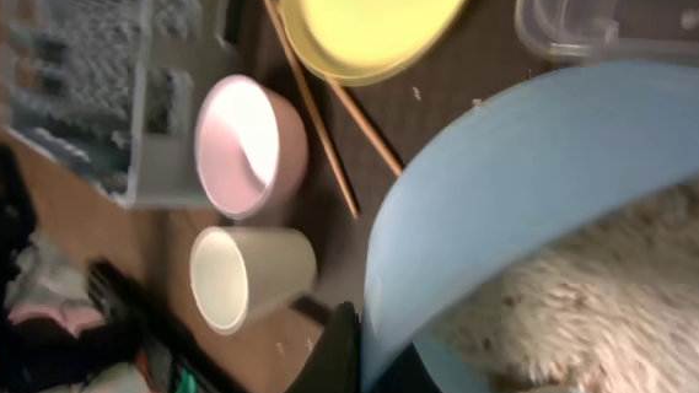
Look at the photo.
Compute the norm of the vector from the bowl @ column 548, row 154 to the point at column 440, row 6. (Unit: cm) 23.4
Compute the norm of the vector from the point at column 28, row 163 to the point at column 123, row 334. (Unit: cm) 65.8
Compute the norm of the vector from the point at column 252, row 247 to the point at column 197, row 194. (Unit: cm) 14.5
